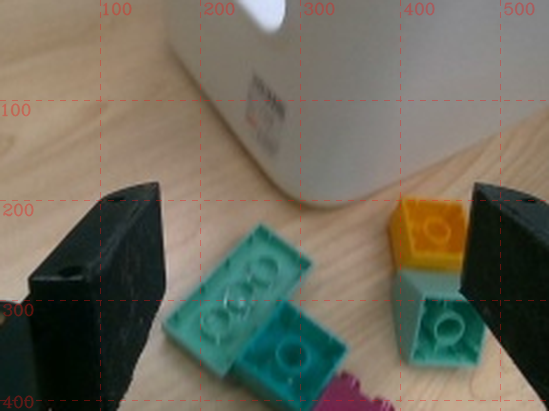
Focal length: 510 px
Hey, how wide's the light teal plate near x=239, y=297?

3 centimeters

